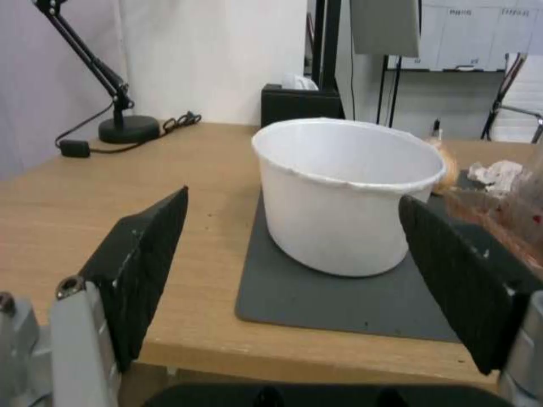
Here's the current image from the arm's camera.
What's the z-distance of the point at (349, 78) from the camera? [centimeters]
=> Approximately 281.3 centimeters
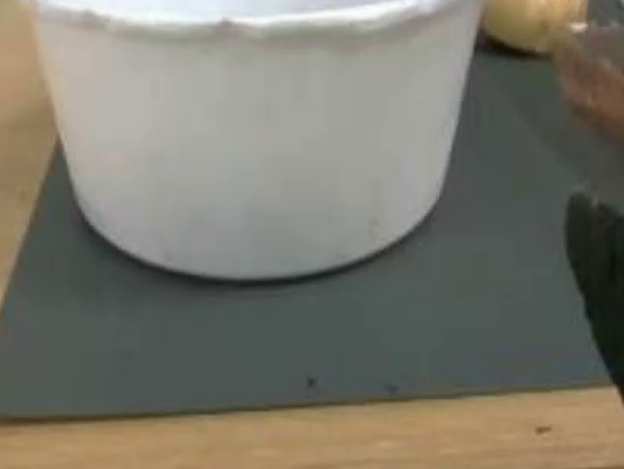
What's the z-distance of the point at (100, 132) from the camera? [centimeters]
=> Approximately 29.4 centimeters
